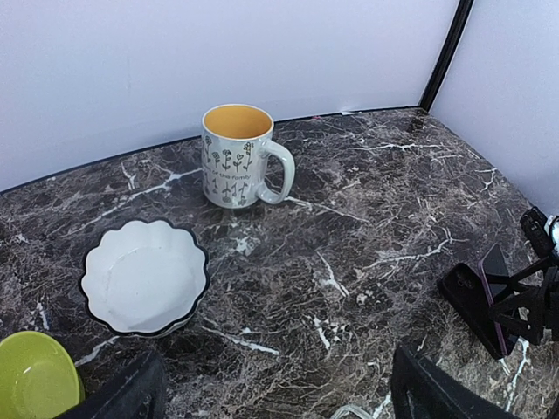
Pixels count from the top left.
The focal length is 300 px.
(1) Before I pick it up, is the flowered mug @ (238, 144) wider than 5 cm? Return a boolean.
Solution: true
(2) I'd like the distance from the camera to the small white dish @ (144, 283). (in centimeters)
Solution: 30.6 cm
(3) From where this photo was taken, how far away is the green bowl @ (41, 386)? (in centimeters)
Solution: 19.8 cm
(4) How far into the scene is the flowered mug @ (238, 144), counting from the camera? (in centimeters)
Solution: 32.5 cm
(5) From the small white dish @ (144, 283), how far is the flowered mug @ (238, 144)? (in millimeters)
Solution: 186 mm
